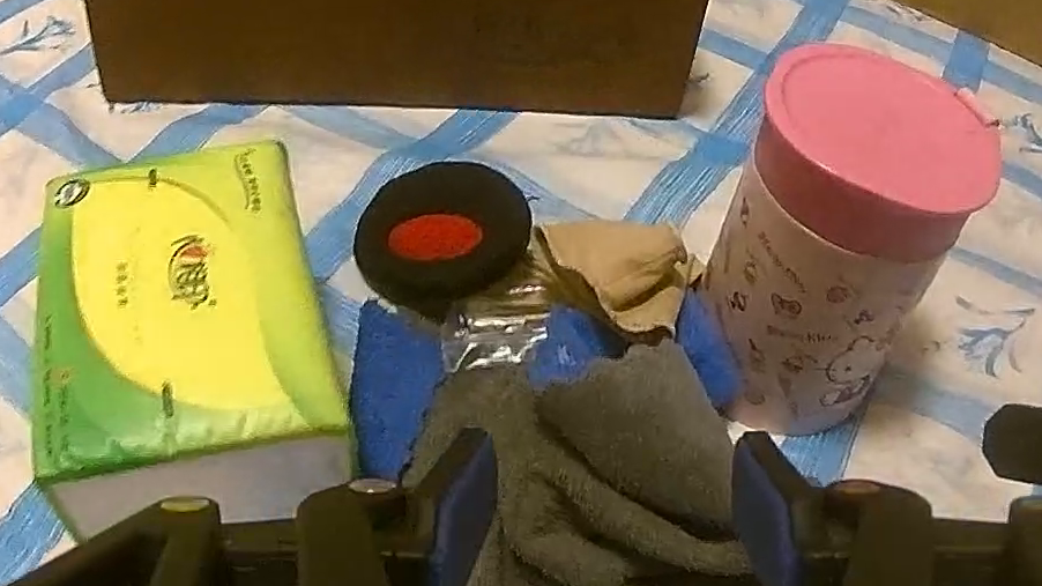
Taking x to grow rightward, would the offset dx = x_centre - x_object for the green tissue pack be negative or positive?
Positive
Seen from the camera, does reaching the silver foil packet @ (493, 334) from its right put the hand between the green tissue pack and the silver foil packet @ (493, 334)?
No
